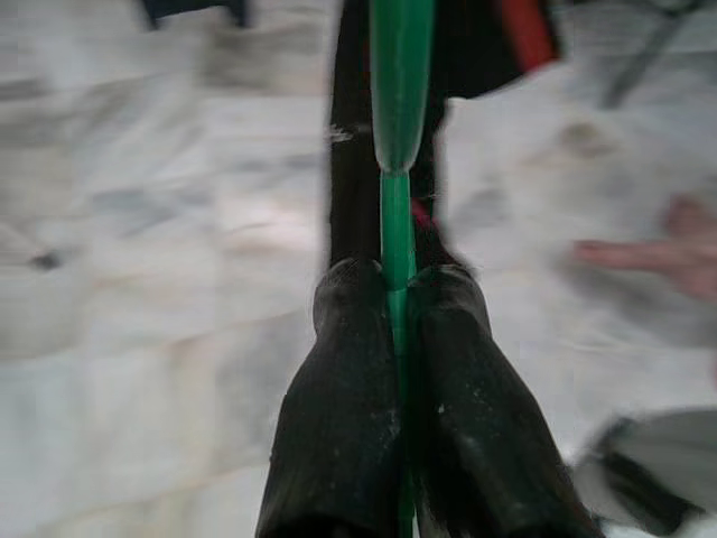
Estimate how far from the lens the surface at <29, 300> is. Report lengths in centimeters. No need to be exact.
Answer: It's about 84 centimeters away.
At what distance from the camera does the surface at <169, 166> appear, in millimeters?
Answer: It's about 941 millimeters away.
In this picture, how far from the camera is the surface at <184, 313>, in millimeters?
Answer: Maybe 833 millimeters.
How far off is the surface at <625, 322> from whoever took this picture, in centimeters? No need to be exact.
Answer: About 83 centimeters.
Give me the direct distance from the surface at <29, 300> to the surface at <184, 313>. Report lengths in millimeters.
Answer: Roughly 297 millimeters in a straight line.
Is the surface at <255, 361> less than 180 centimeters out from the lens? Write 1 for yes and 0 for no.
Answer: 1
